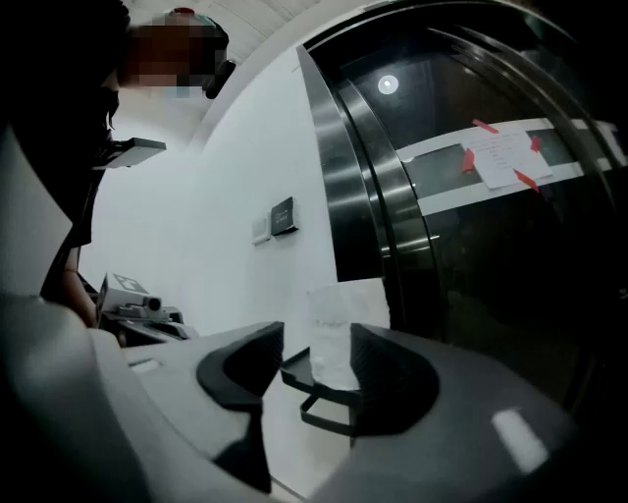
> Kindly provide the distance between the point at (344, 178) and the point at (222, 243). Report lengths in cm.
About 60.1 cm.
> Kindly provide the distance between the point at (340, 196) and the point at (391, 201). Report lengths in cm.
About 23.5 cm.
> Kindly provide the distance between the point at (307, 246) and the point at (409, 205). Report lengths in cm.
About 30.6 cm.
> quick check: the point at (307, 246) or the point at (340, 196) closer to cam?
The point at (340, 196), by the look of it.
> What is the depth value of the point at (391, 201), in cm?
I'd say 39.4 cm.
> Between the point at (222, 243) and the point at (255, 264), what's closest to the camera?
I'd say the point at (255, 264).
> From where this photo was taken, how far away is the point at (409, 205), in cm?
36.5 cm, roughly.
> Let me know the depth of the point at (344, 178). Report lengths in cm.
The point at (344, 178) sits about 24.7 cm away.
